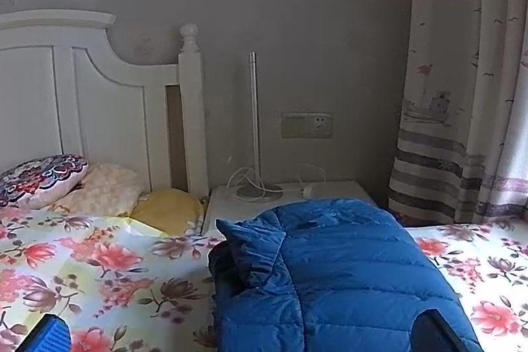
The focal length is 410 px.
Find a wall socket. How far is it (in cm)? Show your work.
Location: (299, 125)
Endpoints: (281, 125), (332, 125)
Size in pixels = 332 − 281 = 51 px
Actual size ≈ 16.9 cm
Depth = focal length × actual size ÷ size in pixels = 410 × 16.9 ÷ 51 = 135.9 cm
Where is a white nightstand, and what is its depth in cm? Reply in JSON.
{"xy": [225, 205], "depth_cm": 119.8}
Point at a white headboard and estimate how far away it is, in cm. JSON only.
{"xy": [8, 89], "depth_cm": 122.1}
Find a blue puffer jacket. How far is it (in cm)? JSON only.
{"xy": [324, 289], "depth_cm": 36.2}
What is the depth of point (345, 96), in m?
1.264
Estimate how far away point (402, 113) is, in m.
1.073
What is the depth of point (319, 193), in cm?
124.7
